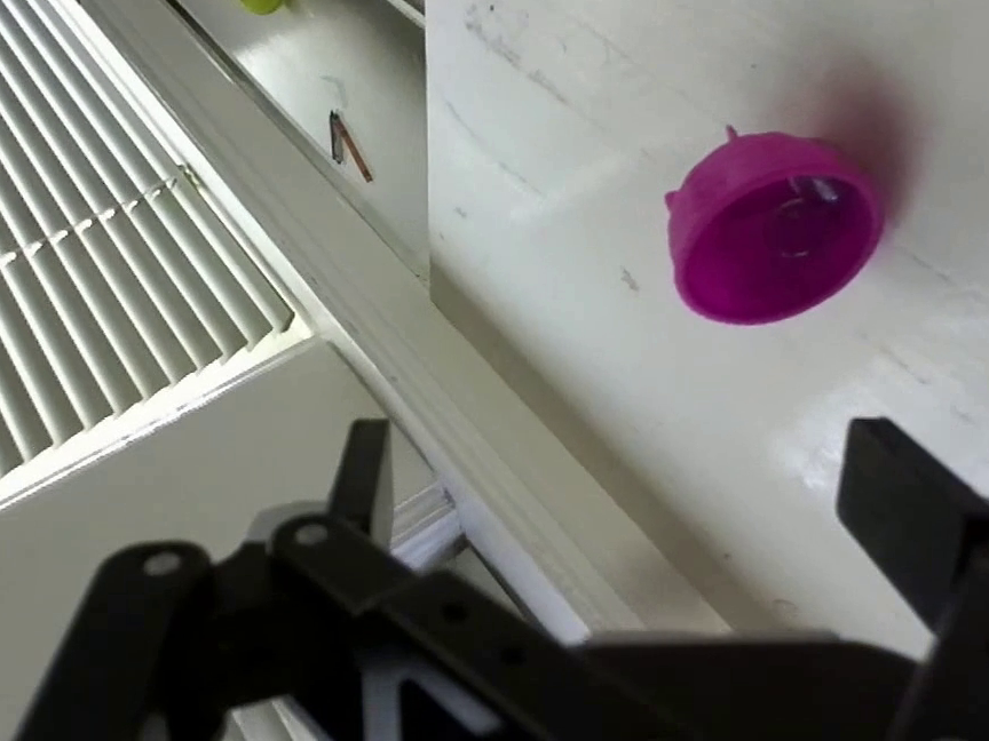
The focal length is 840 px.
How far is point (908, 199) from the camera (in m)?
0.236
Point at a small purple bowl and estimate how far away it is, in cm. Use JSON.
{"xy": [753, 247], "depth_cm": 26.1}
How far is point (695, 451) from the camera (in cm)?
39.0
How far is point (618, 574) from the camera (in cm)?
45.7
